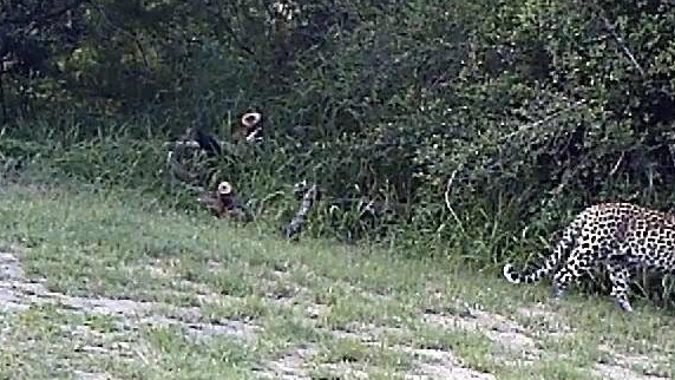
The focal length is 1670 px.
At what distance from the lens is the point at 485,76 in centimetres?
1107

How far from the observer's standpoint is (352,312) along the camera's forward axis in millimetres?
8129

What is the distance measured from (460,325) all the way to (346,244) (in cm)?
263

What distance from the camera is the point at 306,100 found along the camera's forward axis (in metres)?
12.6

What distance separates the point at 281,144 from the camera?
12.3 metres

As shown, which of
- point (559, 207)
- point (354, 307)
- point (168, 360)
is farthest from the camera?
point (559, 207)

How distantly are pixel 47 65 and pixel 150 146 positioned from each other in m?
2.13

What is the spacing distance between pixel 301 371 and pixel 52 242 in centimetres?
260

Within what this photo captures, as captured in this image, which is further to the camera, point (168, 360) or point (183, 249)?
point (183, 249)

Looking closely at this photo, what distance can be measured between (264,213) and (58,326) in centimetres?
423

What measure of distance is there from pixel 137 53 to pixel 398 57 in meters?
3.07

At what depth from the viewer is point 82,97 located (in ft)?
46.2

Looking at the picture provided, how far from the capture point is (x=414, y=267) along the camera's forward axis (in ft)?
32.5

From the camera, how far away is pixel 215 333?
24.3ft

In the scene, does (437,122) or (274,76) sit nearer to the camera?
(437,122)

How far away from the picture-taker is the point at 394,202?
11.3 meters

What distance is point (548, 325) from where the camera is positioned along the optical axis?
8.51 metres

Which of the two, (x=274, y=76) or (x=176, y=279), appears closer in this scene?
(x=176, y=279)

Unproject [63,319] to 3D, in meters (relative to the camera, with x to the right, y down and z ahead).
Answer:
(-1.17, 0.55, 7.19)

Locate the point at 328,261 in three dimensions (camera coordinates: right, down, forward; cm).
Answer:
(-5, 41, 962)

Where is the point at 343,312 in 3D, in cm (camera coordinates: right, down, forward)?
(3, 59, 811)

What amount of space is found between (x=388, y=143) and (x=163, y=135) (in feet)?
6.83

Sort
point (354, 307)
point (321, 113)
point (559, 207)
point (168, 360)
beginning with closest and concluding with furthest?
point (168, 360)
point (354, 307)
point (559, 207)
point (321, 113)
